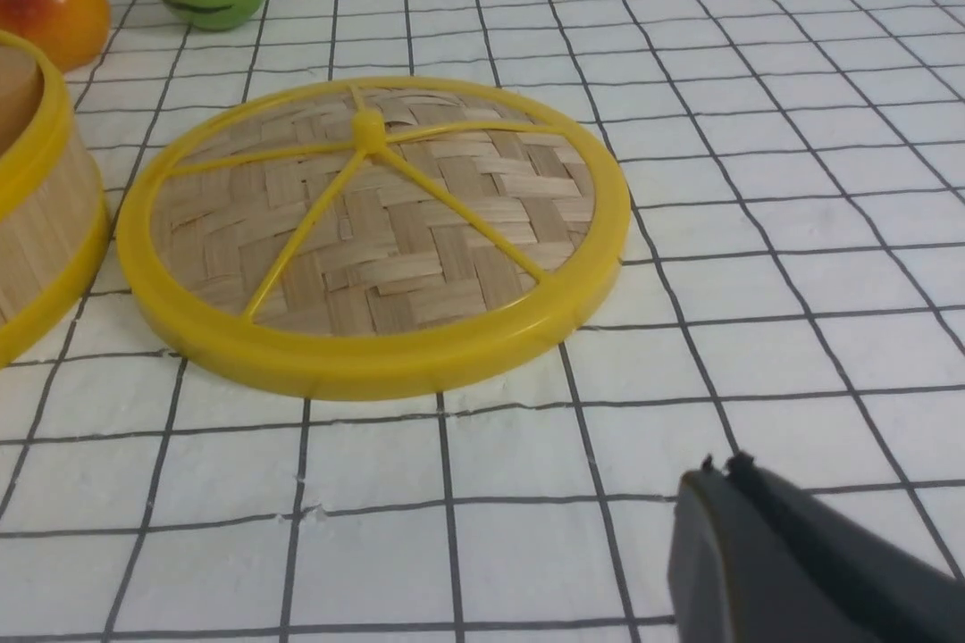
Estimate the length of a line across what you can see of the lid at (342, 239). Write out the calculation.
Actual span ≈ 21.2 cm
Opposite edges: (118, 248), (629, 229)
Span in pixels = √((629 − 118)² + (248 − 229)²) = 511 px
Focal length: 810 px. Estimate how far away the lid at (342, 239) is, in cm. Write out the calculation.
Distance = focal length × actual span / span in pixels = 810 × 21.2 / 511 = 33.6 cm
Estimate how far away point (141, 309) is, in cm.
32.5
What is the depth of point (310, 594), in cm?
23.7
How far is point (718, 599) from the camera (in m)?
0.099
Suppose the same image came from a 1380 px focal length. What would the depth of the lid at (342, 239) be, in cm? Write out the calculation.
Distance = focal length × actual span / span in pixels = 1380 × 21.2 / 511 = 57.3 cm
